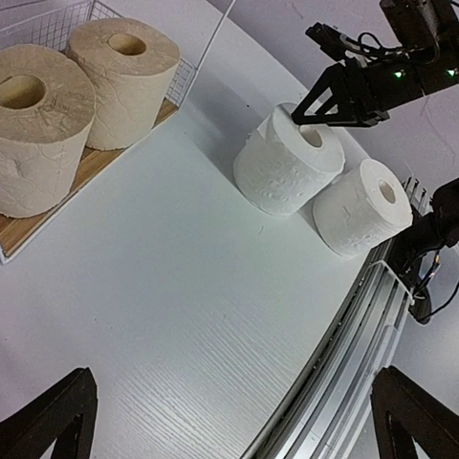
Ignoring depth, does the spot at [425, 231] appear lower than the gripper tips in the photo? No.
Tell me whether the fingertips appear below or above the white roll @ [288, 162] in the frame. Below.
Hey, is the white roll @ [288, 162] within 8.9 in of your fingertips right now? No.
